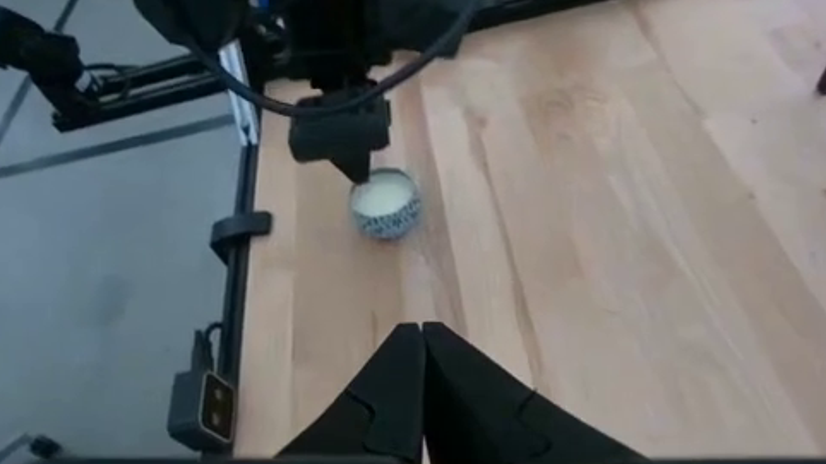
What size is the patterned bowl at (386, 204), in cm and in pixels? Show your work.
Actual span ≈ 6.0 cm
Edges: (350, 203), (420, 203)
Span in pixels = 420 − 350 = 70 px
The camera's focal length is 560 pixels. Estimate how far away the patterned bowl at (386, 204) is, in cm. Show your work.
Depth = focal length × actual span ÷ span in pixels = 560 × 6.0 ÷ 70 = 48.0 cm
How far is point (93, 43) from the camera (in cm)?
265.4
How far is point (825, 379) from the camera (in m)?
0.342
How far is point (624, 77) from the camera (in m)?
0.538
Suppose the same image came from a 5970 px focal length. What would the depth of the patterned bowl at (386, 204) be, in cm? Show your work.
Depth = focal length × actual span ÷ span in pixels = 5970 × 6.0 ÷ 70 = 511.7 cm
